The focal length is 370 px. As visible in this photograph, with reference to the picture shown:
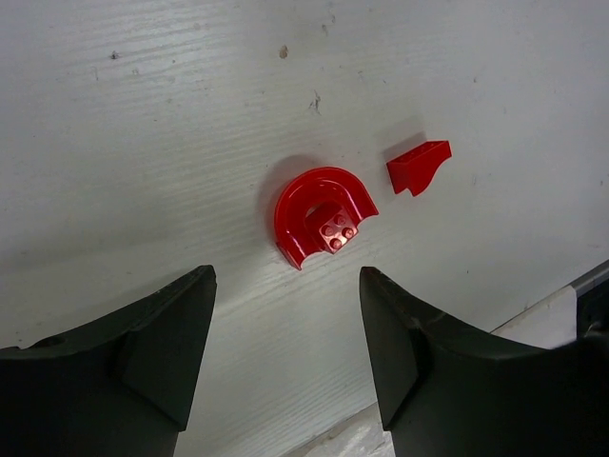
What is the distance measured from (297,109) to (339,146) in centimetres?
2.9

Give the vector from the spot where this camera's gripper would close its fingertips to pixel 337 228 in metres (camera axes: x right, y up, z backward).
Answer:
(0.020, 0.019, -0.026)

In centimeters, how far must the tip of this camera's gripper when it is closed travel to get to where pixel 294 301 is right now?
4.7

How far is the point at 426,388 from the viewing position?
0.244ft

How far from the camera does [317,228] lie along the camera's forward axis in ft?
0.571

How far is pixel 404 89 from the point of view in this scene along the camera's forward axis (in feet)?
0.655

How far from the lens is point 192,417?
18.0 cm

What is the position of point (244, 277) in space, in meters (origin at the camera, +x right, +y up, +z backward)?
(-0.030, -0.021, -0.178)

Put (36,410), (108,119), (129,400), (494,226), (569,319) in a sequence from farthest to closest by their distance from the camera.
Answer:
1. (569,319)
2. (494,226)
3. (108,119)
4. (129,400)
5. (36,410)

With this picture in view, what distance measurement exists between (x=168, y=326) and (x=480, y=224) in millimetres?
212

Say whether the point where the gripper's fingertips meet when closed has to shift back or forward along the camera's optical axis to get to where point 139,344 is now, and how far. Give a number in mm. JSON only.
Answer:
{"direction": "back", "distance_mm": 70}

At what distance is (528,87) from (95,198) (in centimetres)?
26.1

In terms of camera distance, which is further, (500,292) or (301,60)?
(500,292)

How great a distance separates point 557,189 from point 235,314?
0.823 ft

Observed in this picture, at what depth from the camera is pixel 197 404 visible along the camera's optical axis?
0.180m

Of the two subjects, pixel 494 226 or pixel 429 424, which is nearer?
pixel 429 424

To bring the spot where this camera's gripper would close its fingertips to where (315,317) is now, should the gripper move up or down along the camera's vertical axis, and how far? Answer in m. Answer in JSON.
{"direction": "down", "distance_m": 0.029}

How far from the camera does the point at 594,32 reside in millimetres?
260

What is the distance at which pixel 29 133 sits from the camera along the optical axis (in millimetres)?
133

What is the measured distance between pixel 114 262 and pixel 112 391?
3.73 inches

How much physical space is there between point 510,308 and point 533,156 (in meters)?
0.111

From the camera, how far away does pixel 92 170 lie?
143 millimetres

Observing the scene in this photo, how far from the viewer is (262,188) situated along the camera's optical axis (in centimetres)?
17.4

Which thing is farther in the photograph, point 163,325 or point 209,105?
point 209,105

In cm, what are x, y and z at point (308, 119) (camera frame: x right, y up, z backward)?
(0.1, 5.5, -17.8)

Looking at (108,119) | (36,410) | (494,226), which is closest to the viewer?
(36,410)

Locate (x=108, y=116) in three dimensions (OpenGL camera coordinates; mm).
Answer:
(-76, 45, -142)
